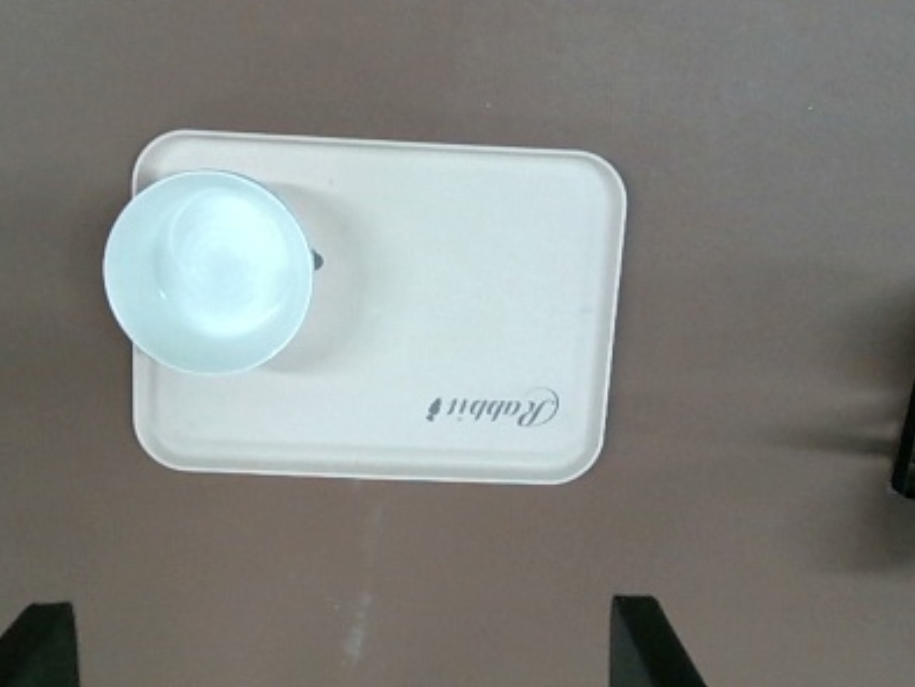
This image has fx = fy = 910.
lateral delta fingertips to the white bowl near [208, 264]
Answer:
4 in left.
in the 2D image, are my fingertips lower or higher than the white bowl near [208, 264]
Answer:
Lower.
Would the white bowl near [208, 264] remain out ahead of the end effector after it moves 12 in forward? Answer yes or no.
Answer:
Yes.
